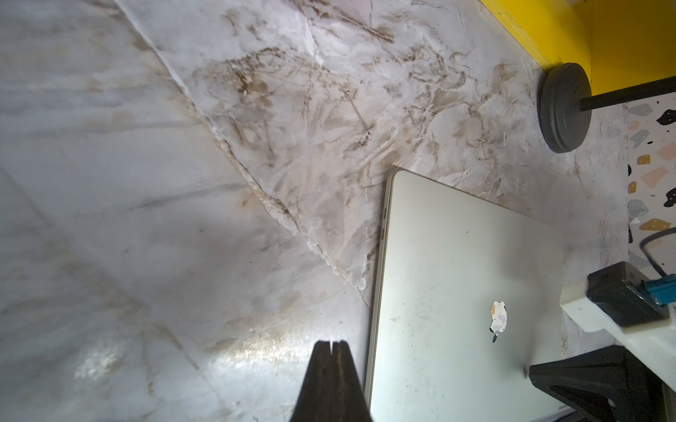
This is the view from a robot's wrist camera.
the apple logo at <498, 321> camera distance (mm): 243
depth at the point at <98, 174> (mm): 111
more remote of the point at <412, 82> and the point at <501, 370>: point at <501, 370>
